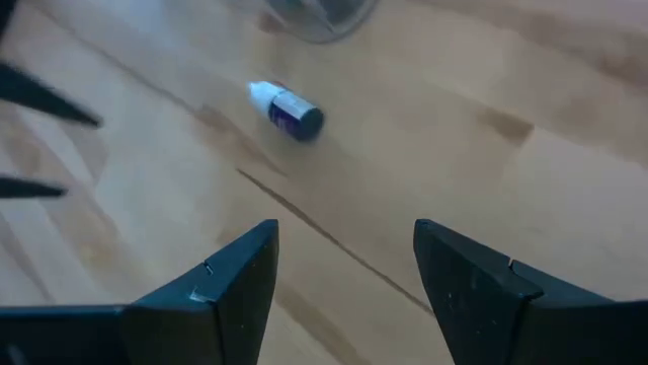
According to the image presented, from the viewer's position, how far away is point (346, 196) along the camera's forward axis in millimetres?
162

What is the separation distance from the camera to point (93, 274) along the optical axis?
9.42 inches

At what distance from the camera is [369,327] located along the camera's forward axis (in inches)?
5.83

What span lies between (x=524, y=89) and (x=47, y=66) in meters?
0.403

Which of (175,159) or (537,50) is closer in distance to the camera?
(537,50)

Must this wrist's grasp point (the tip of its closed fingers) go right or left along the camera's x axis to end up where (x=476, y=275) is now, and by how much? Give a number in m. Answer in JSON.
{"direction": "right", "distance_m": 0.024}

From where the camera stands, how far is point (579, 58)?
0.418 ft

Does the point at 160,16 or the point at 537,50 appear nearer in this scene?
the point at 537,50

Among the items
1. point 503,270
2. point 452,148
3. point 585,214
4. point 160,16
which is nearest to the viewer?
point 503,270

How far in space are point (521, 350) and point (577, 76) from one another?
11.6 centimetres

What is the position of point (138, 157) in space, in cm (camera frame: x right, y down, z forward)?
(-13.3, -1.7, 23.6)

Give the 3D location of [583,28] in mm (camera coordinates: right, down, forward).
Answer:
(102, -60, 128)

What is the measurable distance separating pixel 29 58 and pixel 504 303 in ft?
1.506

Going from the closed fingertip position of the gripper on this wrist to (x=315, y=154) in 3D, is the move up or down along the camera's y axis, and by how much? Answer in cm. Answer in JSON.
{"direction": "up", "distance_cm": 3.3}

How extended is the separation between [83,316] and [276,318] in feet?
0.482

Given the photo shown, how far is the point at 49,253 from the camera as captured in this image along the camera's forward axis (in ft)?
0.880

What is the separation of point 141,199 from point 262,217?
104mm

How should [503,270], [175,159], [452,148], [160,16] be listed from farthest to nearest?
[160,16]
[175,159]
[452,148]
[503,270]

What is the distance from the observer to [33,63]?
1.082ft

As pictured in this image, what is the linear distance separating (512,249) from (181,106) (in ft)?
0.687

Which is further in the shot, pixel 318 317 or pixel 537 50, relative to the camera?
pixel 318 317

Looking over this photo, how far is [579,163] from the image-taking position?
12.3cm

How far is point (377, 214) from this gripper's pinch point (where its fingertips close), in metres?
0.047

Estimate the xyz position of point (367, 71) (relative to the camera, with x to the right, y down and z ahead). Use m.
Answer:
(0.022, -0.056, 0.166)

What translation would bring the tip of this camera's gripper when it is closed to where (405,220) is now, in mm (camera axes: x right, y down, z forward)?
(26, -1, 39)

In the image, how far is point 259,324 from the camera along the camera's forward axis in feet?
0.273

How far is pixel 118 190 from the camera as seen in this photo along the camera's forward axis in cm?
24.0
